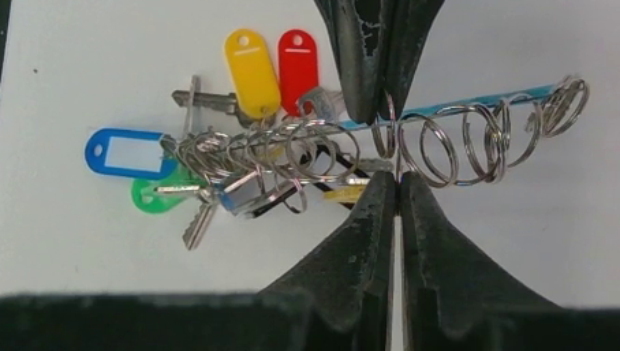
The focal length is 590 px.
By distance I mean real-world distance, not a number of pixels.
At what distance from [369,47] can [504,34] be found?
0.853 ft

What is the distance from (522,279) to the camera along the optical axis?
14.16 inches

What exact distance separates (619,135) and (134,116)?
313 mm

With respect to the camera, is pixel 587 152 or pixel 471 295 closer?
pixel 471 295

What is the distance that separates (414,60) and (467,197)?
0.728ft

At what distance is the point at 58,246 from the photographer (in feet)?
0.975

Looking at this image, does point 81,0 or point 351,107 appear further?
point 81,0

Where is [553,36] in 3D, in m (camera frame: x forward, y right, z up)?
(0.375, 0.167, 0.095)

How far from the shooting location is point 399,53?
0.143 metres

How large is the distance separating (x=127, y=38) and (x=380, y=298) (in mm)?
264

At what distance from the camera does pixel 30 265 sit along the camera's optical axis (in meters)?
0.294

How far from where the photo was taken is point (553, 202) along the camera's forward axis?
36.8 centimetres

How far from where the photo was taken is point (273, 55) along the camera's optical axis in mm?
325

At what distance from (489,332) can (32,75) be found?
304mm

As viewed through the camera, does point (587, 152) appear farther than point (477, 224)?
Yes

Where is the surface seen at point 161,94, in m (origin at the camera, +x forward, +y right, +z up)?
(0.311, -0.073, 0.042)

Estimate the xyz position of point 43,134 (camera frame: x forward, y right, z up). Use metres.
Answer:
(0.297, -0.123, 0.020)

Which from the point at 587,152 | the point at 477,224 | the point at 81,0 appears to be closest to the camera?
the point at 81,0

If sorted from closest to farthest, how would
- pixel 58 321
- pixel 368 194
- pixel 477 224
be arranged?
1. pixel 58 321
2. pixel 368 194
3. pixel 477 224

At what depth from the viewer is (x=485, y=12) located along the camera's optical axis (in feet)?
1.190

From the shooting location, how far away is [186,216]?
311 mm

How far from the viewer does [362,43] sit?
13.8 centimetres

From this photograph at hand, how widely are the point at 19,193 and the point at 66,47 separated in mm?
72
